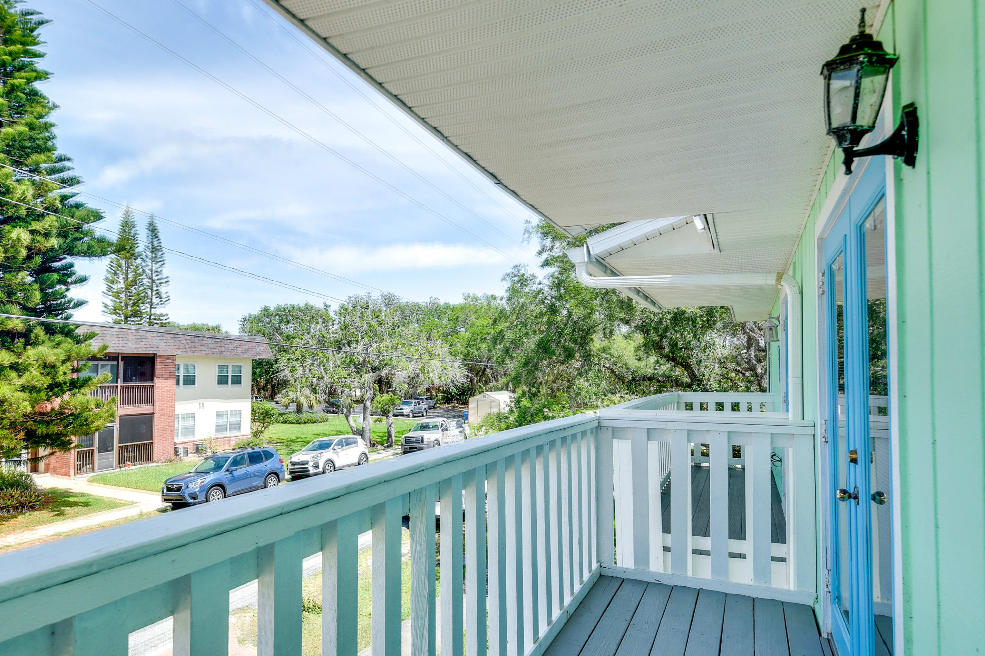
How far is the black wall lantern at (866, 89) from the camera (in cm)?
136.1
